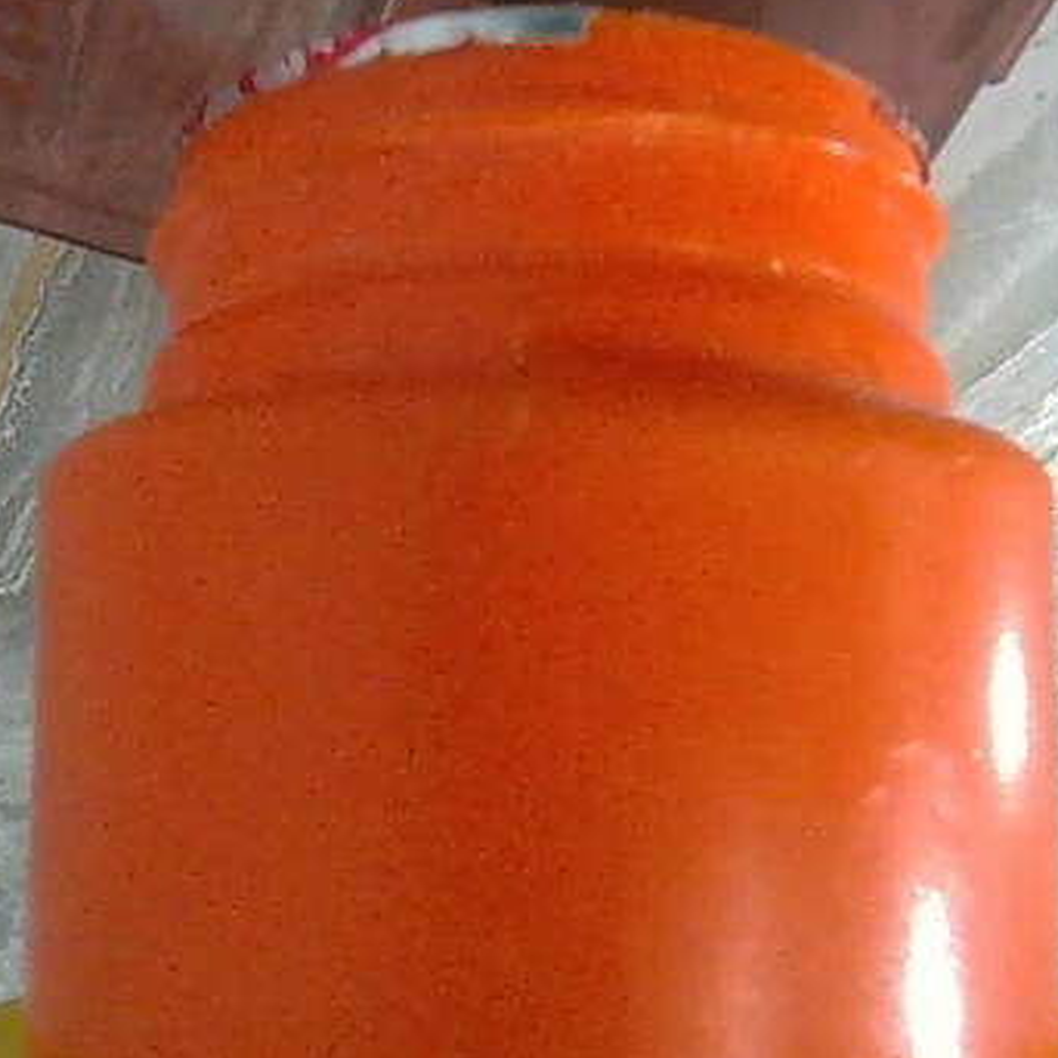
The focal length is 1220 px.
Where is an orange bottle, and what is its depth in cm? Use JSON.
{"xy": [549, 923], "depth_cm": 5.1}
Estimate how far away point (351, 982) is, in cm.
5.1
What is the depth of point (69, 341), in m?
0.11
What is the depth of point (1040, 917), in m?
0.06
